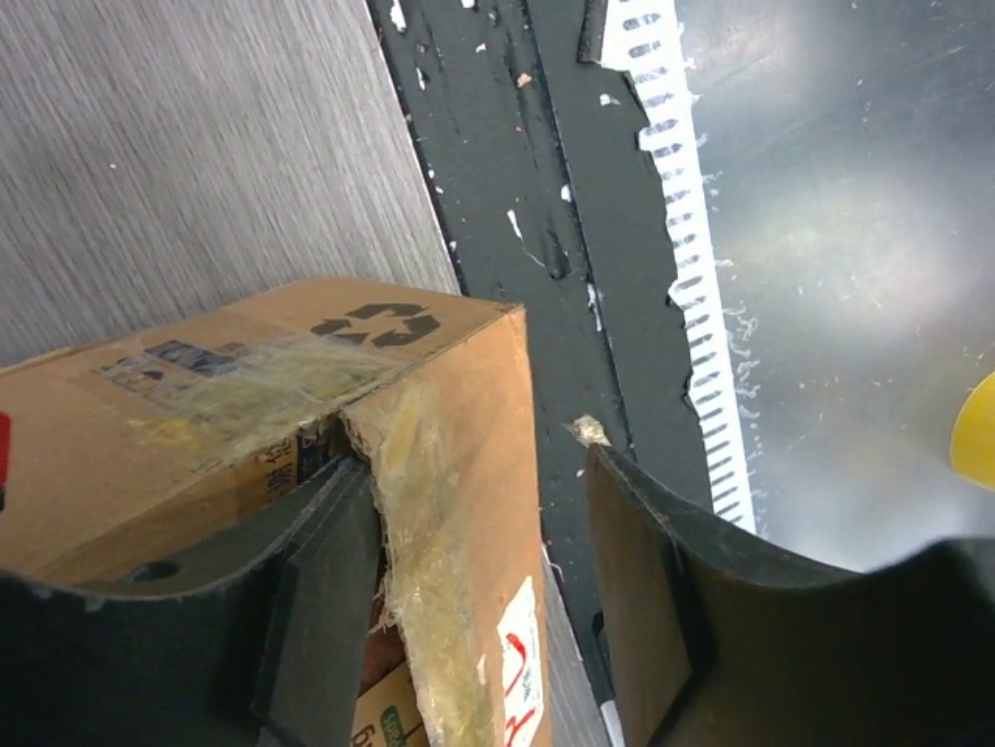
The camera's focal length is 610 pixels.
What distance separates the box at 164,434 from the camera? [centimeters] 13.3 cm
I want to know the distance between the gripper fingertips and the white red-marked sticker at 520,623. [centimeters] 7.0 cm
How far forward is the yellow tape roll at 972,442, measured from the fingertips along where the gripper points? [centimeters] 13.5 cm
to reach the box at 164,434 do the jaws go right? True or false? False
